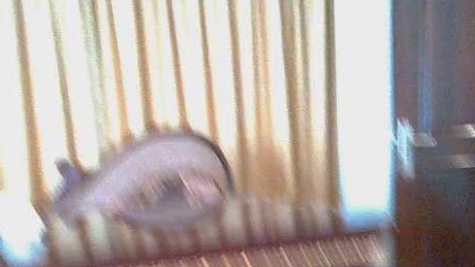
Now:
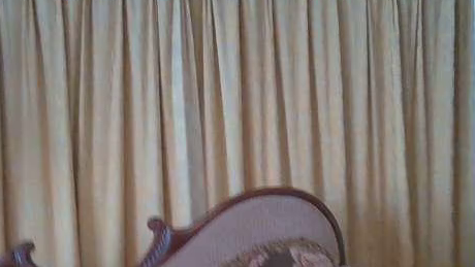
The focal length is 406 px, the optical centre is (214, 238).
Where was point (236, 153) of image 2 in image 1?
[136, 98]
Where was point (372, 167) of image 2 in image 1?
[259, 110]
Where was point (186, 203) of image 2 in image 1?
[91, 147]
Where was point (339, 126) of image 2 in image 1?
[229, 72]
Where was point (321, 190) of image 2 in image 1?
[216, 131]
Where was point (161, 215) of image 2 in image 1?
[68, 156]
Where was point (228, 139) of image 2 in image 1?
[128, 85]
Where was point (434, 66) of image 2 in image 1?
[309, 18]
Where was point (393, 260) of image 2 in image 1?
[280, 192]
